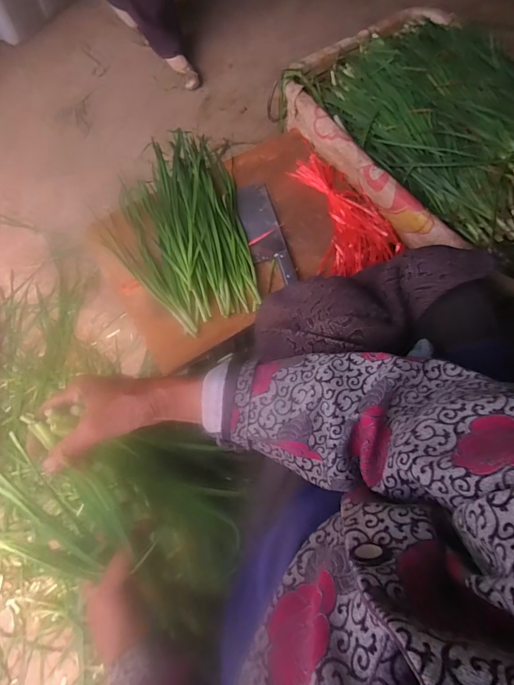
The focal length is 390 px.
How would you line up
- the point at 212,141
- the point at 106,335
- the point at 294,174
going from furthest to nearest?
the point at 212,141
the point at 106,335
the point at 294,174

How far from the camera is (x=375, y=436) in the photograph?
342 mm

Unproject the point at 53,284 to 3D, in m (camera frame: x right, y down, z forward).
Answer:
(-0.560, -0.166, 1.096)

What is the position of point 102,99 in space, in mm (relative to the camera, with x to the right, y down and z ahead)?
(-540, -853, 1330)

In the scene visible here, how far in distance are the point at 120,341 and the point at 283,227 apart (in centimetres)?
52.1

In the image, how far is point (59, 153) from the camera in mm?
1257

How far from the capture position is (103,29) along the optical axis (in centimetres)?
146.6

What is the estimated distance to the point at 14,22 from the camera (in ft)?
4.624

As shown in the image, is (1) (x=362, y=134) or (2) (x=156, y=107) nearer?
(1) (x=362, y=134)

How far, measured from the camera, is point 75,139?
1.269m

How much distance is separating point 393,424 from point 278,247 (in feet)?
1.586

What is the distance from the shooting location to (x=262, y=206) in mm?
796

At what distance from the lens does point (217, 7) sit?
1505 mm

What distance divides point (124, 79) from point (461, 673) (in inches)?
67.36

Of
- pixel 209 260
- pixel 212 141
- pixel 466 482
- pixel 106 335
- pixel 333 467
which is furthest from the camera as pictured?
pixel 212 141

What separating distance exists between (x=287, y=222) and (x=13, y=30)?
1502mm

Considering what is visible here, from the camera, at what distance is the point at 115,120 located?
1.296 metres

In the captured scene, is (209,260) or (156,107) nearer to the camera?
(209,260)

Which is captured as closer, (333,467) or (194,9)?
(333,467)

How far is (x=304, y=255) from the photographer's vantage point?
2.466 feet

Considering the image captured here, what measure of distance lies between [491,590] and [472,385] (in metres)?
0.174

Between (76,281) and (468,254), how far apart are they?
0.964 meters

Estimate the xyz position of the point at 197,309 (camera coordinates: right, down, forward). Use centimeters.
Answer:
(-10.4, -6.2, 69.8)
